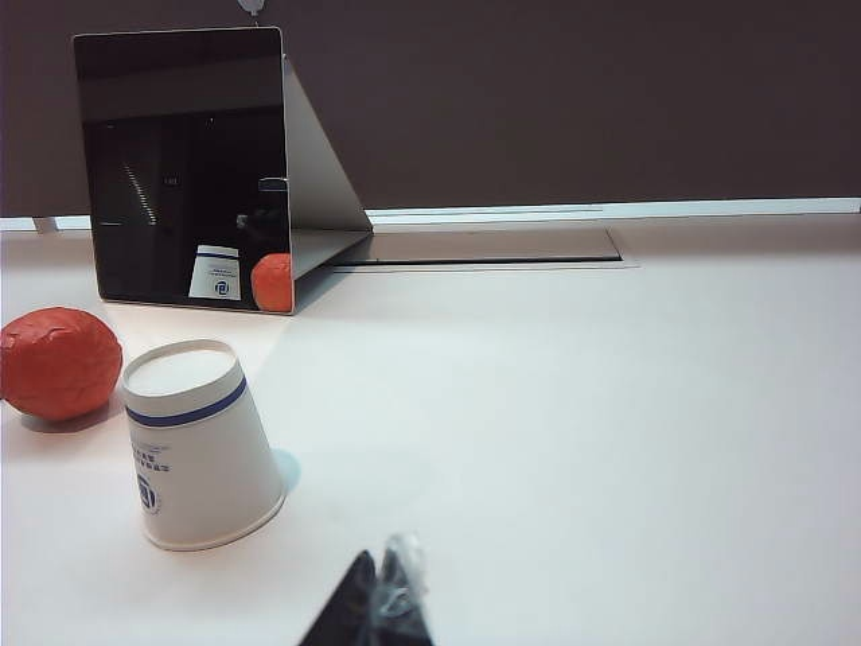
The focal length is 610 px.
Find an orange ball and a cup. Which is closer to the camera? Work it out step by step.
Orange ball: at (61, 355), depth ≈ 37.7 cm
Cup: at (210, 481), depth ≈ 29.6 cm
Comparison: 29.6 < 37.7
Closer: cup
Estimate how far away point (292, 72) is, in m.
0.498
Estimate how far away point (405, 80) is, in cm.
66.2
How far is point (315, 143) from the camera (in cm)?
55.8
